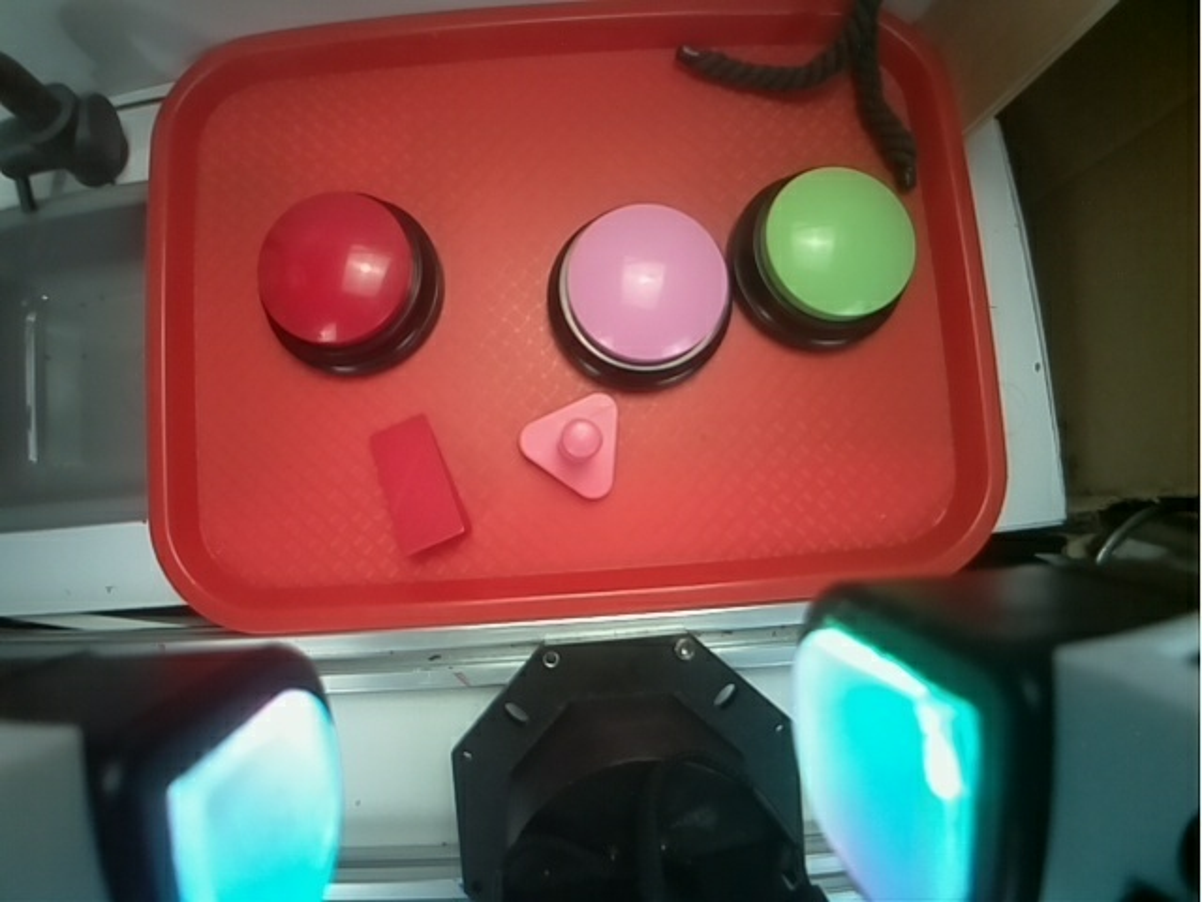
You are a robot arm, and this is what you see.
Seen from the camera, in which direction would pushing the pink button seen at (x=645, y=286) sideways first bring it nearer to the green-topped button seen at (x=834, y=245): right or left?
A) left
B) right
B
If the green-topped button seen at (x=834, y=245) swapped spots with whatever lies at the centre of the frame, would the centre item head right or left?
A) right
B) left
A
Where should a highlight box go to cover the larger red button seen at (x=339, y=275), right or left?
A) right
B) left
B
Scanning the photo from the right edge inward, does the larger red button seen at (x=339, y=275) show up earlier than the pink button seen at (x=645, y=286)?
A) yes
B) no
B
